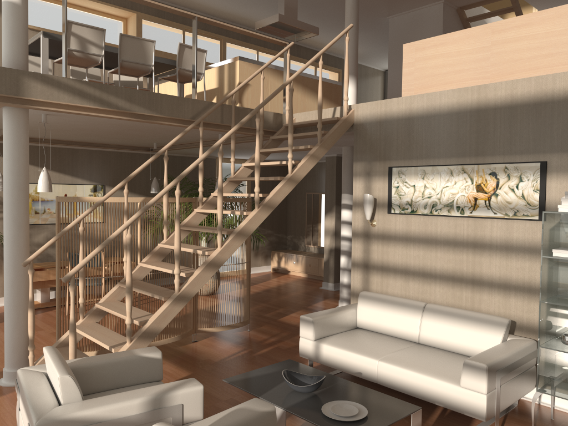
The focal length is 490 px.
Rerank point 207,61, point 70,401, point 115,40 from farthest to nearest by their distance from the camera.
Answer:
point 207,61
point 115,40
point 70,401

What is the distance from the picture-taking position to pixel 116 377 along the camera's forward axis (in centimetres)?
327

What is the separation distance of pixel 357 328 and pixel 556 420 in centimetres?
179

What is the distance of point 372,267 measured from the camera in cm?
531

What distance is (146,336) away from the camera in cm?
382

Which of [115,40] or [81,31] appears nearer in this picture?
[81,31]

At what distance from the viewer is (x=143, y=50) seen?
19.0 ft

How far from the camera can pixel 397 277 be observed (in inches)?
200

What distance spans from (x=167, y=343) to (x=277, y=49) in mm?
7480

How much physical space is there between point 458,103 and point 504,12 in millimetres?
5242

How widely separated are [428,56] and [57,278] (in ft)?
13.9

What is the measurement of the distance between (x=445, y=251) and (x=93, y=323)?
3325 millimetres

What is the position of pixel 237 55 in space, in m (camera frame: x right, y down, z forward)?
(-0.94, -3.17, 9.92)

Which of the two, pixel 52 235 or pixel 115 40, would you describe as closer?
pixel 52 235

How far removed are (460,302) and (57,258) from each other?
380 cm

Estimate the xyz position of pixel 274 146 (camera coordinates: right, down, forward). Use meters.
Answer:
(-0.11, -0.80, 5.91)

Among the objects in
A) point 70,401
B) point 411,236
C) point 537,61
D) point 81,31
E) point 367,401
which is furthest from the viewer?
point 81,31

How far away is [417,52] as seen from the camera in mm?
5091

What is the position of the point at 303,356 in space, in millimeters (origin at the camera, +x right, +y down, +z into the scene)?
(181, 1321, 4531)

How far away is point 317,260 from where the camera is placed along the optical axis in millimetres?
9675

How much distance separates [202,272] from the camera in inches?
163

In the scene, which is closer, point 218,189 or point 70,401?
point 70,401

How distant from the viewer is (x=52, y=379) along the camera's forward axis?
2.83m
